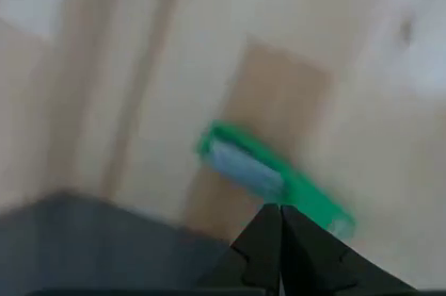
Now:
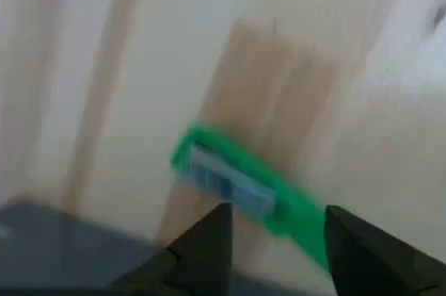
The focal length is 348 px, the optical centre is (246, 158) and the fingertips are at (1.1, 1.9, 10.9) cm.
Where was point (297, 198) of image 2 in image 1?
[299, 178]
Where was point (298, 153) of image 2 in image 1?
[298, 144]
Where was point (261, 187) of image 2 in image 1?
[271, 171]
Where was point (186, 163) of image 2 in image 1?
[209, 152]
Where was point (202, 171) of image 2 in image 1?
[222, 159]
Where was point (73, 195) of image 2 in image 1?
[109, 184]
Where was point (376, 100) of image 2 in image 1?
[360, 102]
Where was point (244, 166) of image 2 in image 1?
[257, 154]
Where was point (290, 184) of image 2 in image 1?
[294, 168]
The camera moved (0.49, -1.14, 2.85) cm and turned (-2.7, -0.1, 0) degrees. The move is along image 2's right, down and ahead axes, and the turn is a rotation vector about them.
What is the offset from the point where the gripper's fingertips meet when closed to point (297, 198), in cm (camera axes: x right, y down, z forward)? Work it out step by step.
Match in image 1: (299, 178)
Lens distortion: small
Without the rotation = (299, 178) rotated by (2.7, 0.1, 0) degrees = (300, 162)
Parallax in y = 162 - 198 = -36 px
Pixels from centre = 162 - 158 = 4 px
Depth = (focal length * move down - pixels from centre * move ahead) / parallax = (348 * (-1.14) - 4 * 2.85) / (-36) = (-396.72 - 11.4) / (-36) = -408.12 / (-36) = 11.3 cm
Right of the camera = (x - centre x) * depth / focal length = (297 - 246) * 11.3 / 348 = 1.7 cm
Down from the camera = (y - centre y) * depth / focal length = (198 - 158) * 11.3 / 348 = 1.3 cm
Offset = (right, down, depth) - fingertips = (1.7, 1.3, 11.3) - (1.1, 1.9, 10.9) = (0.6, -0.6, 0.4) cm
Between the fingers? maybe
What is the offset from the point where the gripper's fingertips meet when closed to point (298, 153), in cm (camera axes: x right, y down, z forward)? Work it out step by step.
Match in image 1: (298, 144)
Lens distortion: small
Without the rotation = (298, 144) rotated by (2.7, 0.1, 0) degrees = (299, 128)
Parallax in y = 128 - 153 = -25 px
Pixels from centre = 128 - 158 = -30 px
Depth = (focal length * move down - pixels from centre * move ahead) / parallax = (348 * (-1.14) - (-30) * 2.85) / (-25) = (-396.72 - (-85.5)) / (-25) = -311.22 / (-25) = 12.4 cm
Right of the camera = (x - centre x) * depth / focal length = (298 - 246) * 12.4 / 348 = 1.9 cm
Down from the camera = (y - centre y) * depth / focal length = (153 - 158) * 12.4 / 348 = -0.2 cm
Offset = (right, down, depth) - fingertips = (1.9, -0.2, 12.4) - (1.1, 1.9, 10.9) = (0.8, -2.1, 1.5) cm
Between the fingers? no
